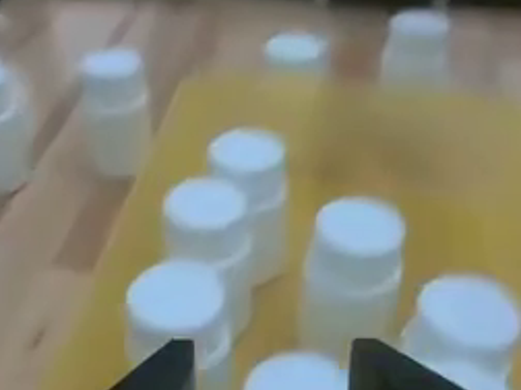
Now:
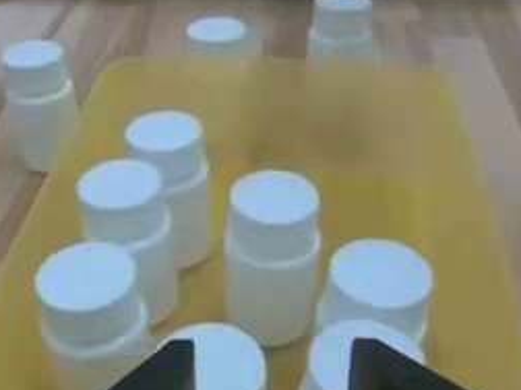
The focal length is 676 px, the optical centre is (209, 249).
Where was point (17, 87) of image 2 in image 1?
[97, 96]
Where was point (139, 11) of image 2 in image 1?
[205, 17]
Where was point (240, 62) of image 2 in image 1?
[315, 81]
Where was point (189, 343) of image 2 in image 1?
on the gripper
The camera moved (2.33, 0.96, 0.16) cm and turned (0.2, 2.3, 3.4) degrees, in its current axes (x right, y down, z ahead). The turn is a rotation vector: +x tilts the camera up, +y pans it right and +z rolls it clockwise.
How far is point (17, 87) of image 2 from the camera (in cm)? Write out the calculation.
In image 1: (97, 96)
Lens distortion: small
Corrected for the turn = (97, 96) rotated by (-0.2, -2.3, -3.4) degrees = (60, 105)
Shift in x = 60 − 17 = 43 px
Pixels from centre = 60 − 209 = -149 px
Depth = (focal length × move right − pixels from centre × move ahead) / shift = (676 × 2.33 − (-149) × 0.16) / 43 = (1575.08 − (-23.84)) / 43 = 1598.92 / 43 = 37.2 cm
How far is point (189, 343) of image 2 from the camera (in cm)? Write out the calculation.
In image 1: it moves with the camera, so can't triangulate
Estimated depth ≈ 10.5 cm
